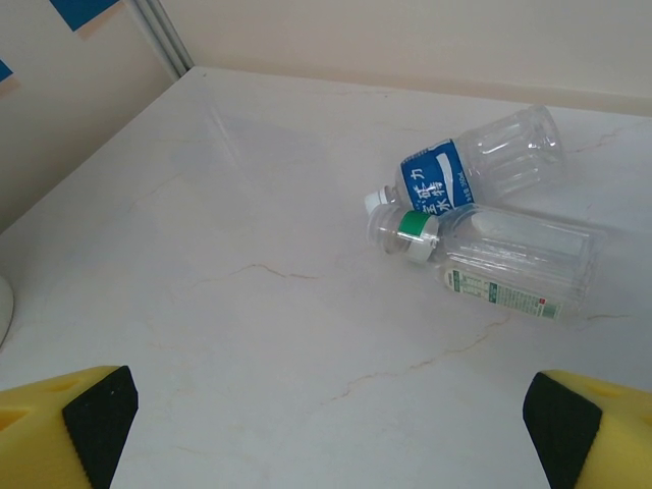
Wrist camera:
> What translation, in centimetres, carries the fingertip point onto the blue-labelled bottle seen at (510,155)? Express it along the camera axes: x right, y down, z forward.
(14.1, -10.1, 20.8)
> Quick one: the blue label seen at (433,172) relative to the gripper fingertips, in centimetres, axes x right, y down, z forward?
(8.6, -9.1, 22.6)
